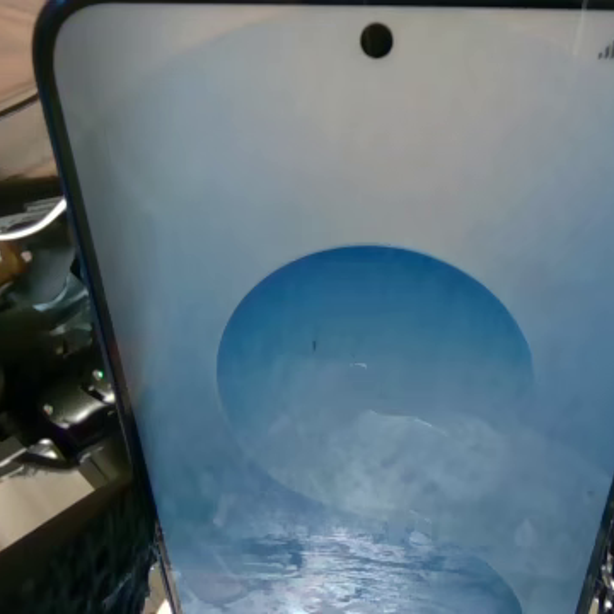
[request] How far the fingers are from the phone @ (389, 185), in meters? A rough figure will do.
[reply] 0.06 meters, roughly.
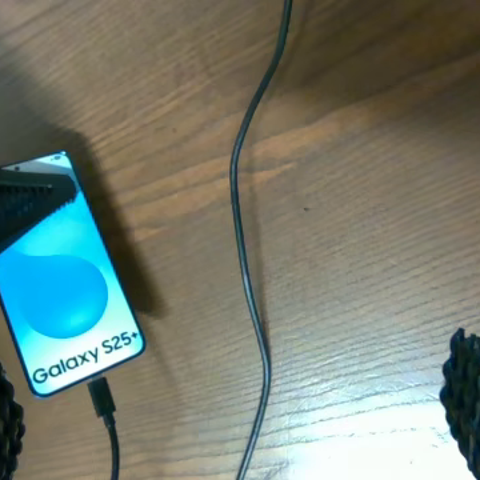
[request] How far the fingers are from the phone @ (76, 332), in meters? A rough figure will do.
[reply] 0.21 meters, roughly.
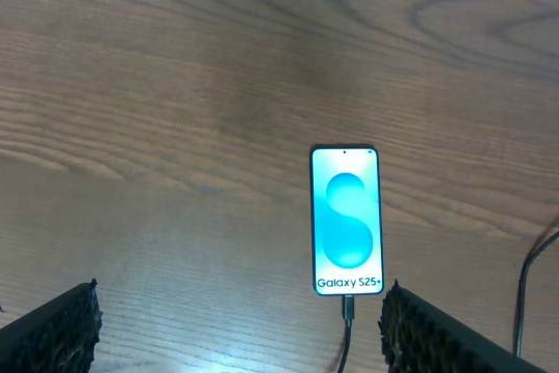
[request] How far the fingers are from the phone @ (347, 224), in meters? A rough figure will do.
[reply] 0.29 meters, roughly.
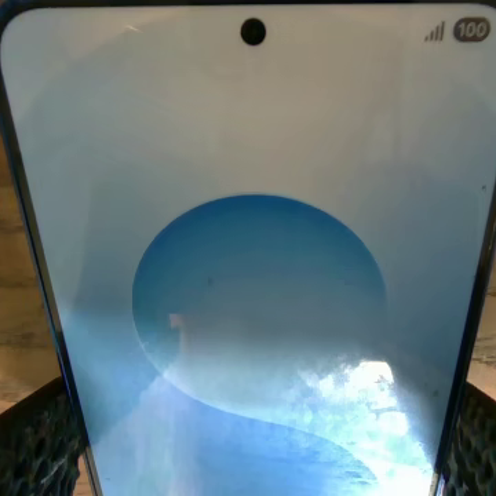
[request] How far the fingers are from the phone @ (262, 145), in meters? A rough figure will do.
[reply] 0.06 meters, roughly.
